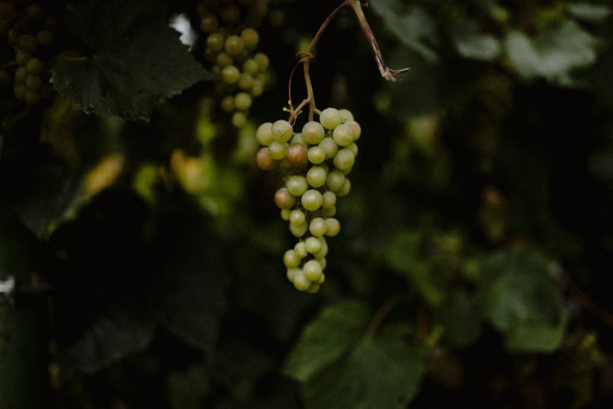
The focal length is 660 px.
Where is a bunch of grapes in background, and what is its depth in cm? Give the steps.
Location: (310, 185)
Opposite edges: (305, 290), (323, 109)
Size in the image = sqrt((323 - 305)^2 + (290 - 109)^2) = 182 px
True size ≈ 13.1 cm
Depth = focal length * true size / size in the image = 660 * 13.1 / 182 = 47.5 cm
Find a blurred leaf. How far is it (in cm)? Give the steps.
Location: (522, 300)
Opposite edges: (498, 252), (548, 349)
Size in the image = sqrt((548 - 498)^2 + (349 - 252)^2) = 109 px
True size ≈ 12.8 cm
Depth = focal length * true size / size in the image = 660 * 12.8 / 109 = 77.5 cm
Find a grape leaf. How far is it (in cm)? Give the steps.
Location: (552, 52)
Opposite edges: (508, 55), (595, 48)
Size in the image = sqrt((595 - 508)^2 + (55 - 48)^2) = 87 px
True size ≈ 9.2 cm
Depth = focal length * true size / size in the image = 660 * 9.2 / 87 = 69.8 cm
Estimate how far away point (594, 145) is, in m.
0.814
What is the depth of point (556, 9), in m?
0.848
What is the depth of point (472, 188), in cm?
94.8
